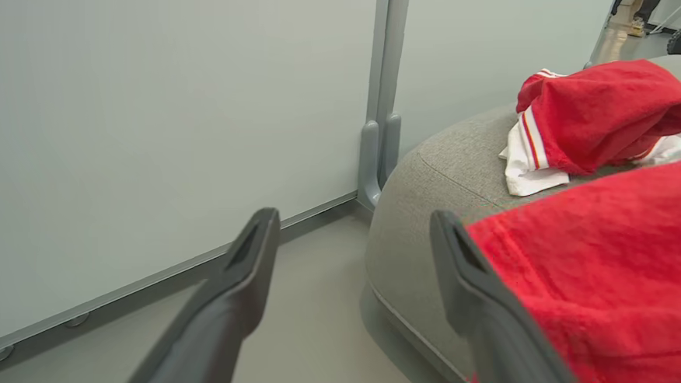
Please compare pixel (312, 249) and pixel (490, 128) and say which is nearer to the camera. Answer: pixel (490, 128)
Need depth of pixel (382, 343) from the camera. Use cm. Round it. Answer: 60 centimeters
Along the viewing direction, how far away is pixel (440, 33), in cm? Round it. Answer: 75 centimeters
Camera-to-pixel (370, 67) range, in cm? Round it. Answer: 68 centimeters
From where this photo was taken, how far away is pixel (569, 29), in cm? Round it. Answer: 107 centimeters
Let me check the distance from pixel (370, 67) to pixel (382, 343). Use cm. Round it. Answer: 47 centimeters
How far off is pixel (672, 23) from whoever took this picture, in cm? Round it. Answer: 292 centimeters
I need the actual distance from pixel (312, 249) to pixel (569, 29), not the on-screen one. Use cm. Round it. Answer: 97 centimeters
